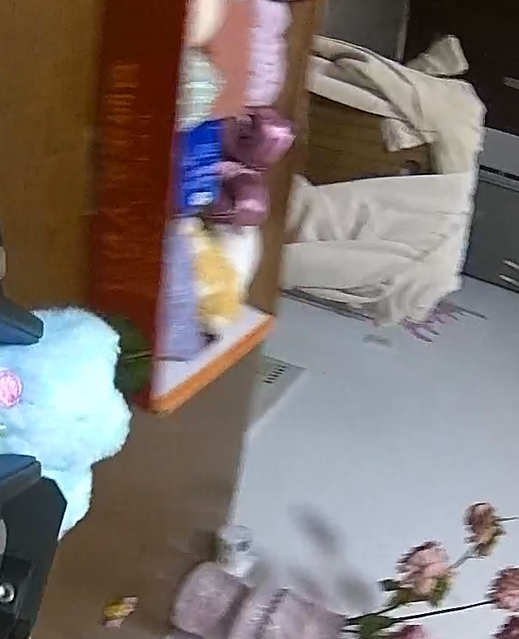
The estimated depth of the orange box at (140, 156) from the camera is 374 millimeters.
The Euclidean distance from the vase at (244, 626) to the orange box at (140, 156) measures 669 millimeters.
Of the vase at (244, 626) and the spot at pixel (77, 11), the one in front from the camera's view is the spot at pixel (77, 11).
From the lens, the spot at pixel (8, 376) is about 134 millimeters away.
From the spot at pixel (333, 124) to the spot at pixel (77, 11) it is 928 millimeters.
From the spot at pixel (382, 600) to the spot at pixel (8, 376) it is 1044 millimeters.
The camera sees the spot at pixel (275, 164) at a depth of 575 millimeters.
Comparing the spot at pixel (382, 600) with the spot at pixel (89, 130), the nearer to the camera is the spot at pixel (89, 130).
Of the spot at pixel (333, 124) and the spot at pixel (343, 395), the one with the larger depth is the spot at pixel (343, 395).
